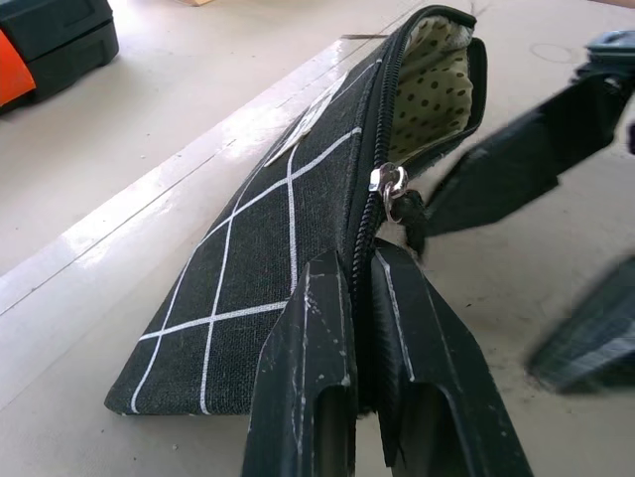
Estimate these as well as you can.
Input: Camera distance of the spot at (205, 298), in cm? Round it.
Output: Looks like 14 centimetres.
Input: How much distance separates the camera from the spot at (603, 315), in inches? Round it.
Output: Roughly 3 inches.
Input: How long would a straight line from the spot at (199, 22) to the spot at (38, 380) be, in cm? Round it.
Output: 35 centimetres or so.
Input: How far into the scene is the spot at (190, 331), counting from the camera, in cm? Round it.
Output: Looks like 14 centimetres.
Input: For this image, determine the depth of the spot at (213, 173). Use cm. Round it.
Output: Somewhere near 23 centimetres.
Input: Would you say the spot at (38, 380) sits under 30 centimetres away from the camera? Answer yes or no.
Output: yes
